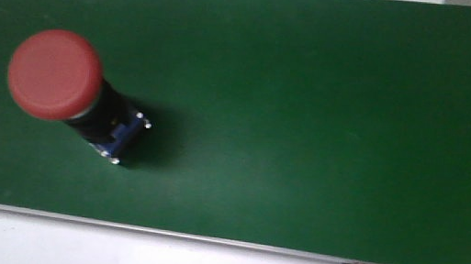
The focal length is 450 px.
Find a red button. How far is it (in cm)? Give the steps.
Location: (55, 77)
Edge pixels: (8, 74), (101, 74)
Size in the image = 101 − 8 = 93 px
Physical size ≈ 3.6 cm
Distance = focal length × physical size ÷ size in the image = 450 × 3.6 ÷ 93 = 17.4 cm
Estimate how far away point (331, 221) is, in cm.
23.8
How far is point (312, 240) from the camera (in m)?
0.237
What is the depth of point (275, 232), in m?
0.239
